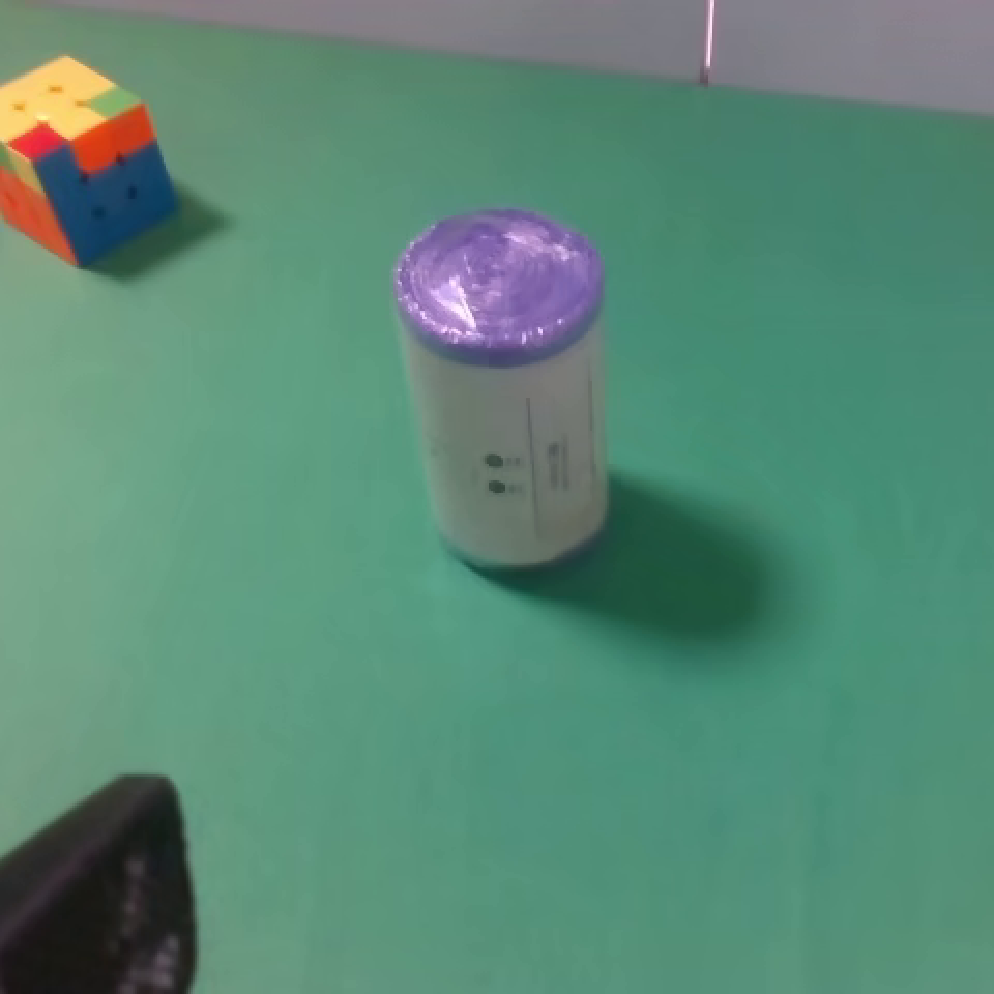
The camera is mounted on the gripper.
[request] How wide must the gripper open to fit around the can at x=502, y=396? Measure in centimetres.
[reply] 5.9 cm
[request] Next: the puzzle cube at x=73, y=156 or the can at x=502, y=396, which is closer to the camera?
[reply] the can
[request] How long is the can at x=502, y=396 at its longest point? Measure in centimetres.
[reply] 12.1 cm
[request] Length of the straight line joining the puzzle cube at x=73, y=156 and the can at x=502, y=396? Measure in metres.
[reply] 0.266 m
